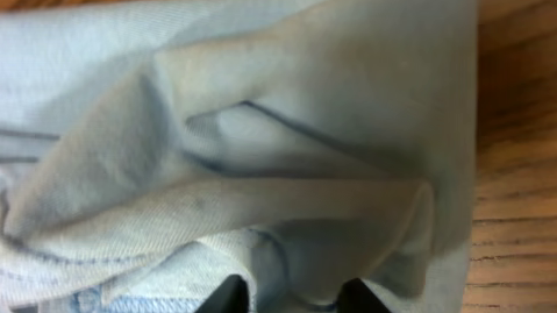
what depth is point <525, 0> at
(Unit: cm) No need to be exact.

9 centimetres

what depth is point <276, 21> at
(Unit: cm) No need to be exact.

11 centimetres

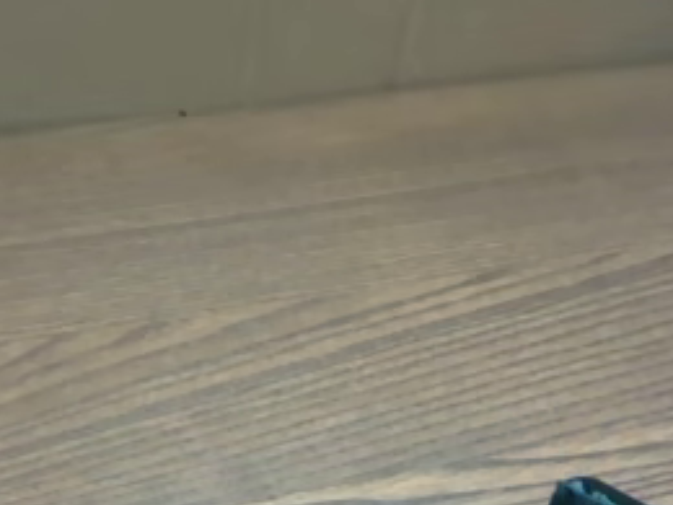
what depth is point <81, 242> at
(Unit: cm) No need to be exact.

46 centimetres

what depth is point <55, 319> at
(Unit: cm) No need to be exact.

40 centimetres

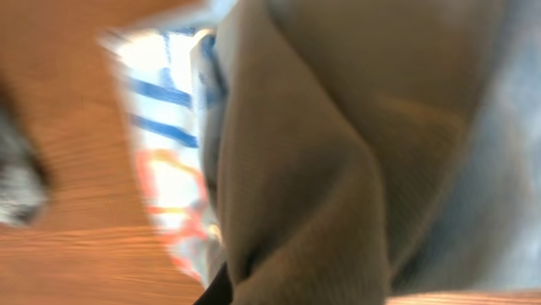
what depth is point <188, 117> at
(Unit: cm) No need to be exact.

21 centimetres

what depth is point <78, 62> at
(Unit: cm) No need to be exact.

22 centimetres

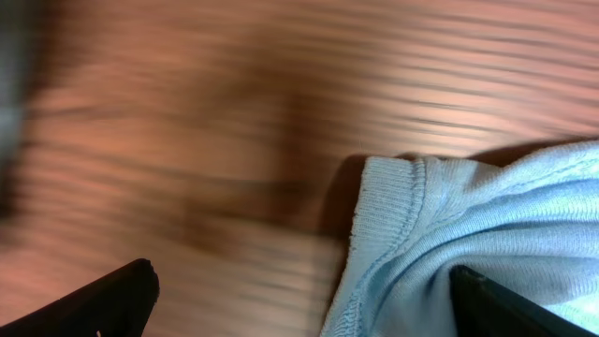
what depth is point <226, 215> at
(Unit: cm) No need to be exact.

11 centimetres

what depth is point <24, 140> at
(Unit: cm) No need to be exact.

12 centimetres

